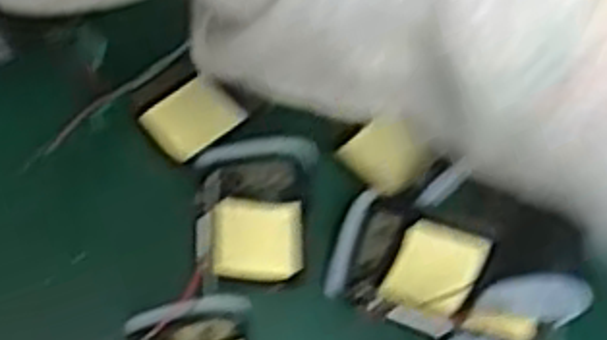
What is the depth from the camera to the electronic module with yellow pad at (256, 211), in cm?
34.2
